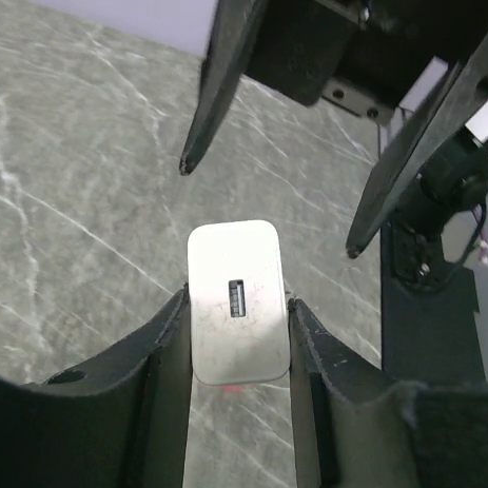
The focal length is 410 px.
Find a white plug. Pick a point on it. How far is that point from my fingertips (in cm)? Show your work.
Where the fingertips would meet: at (246, 304), depth ≈ 14.9 cm
White plug: at (237, 294), depth ≈ 13.6 cm
Forward = object depth − fingertip depth = 13.6 − 14.9 = -1.3 cm
Right of the fingertips ≈ -0.2 cm
Down from the fingertips ≈ -0.5 cm
Straight-line distance = √(forward² + right² + down²) = √((-1.3)² + (-0.2)² + (-0.5)²) = 1.4 cm
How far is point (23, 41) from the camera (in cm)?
59.4
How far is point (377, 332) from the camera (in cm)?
44.3
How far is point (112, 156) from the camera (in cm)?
50.1
